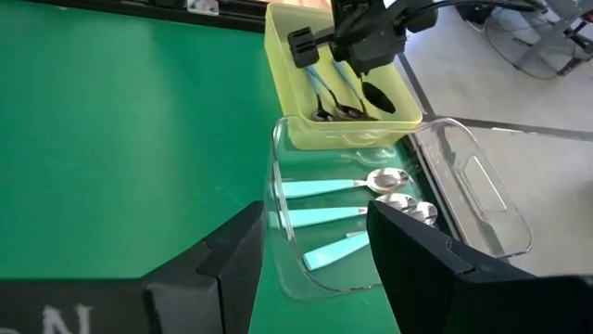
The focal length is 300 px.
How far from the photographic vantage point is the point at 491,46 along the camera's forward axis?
9.051ft

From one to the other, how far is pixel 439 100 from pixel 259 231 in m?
2.256

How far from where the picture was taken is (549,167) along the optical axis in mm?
1984

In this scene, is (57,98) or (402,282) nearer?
(402,282)

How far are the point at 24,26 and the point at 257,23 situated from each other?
33.1 centimetres

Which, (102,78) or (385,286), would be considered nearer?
(385,286)

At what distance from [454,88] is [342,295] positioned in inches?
90.37

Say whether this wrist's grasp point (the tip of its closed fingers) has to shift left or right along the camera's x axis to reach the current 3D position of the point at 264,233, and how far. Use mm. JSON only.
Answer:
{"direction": "left", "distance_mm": 21}

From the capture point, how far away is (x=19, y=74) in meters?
0.364

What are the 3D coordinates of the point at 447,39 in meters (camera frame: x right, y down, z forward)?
(1.332, -1.089, 2.606)

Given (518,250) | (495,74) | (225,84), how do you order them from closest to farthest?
(518,250), (225,84), (495,74)

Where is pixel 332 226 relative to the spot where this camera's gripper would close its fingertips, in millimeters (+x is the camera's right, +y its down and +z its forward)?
(34, 56, 252)

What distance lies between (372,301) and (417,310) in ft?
0.925

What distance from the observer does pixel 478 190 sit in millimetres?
357

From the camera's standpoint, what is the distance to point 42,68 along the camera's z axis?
0.377 metres

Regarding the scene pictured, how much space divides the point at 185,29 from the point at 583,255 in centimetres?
221.7

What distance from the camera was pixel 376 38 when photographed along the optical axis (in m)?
0.337

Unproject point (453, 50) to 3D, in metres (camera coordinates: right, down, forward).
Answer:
(1.339, -0.956, 2.513)

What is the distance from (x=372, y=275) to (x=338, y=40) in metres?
0.280

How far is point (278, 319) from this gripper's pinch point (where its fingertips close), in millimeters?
229

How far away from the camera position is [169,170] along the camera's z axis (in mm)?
348

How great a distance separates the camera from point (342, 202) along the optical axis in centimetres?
38.4

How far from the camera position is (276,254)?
1.075ft

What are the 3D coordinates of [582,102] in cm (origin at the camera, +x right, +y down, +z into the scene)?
(249.9, -53.4, 258.7)

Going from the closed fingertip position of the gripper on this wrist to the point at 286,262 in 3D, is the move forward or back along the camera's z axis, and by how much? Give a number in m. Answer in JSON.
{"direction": "forward", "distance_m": 0.217}

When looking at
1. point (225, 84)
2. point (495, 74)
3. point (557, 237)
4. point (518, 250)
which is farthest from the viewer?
point (495, 74)

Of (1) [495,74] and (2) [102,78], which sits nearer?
(2) [102,78]
